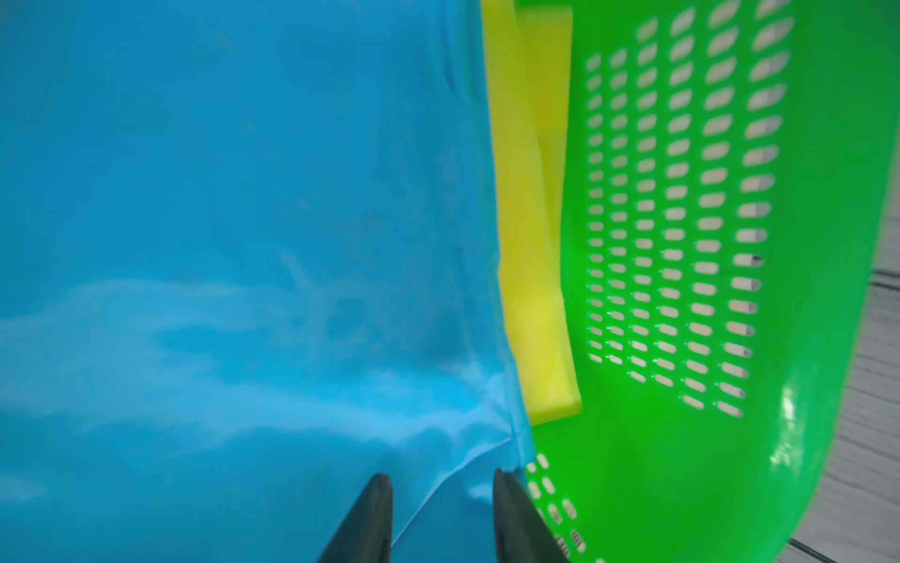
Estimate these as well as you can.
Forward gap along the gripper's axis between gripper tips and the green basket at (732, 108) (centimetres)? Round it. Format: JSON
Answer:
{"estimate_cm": 5}
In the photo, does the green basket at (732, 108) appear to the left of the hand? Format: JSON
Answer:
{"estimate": false}
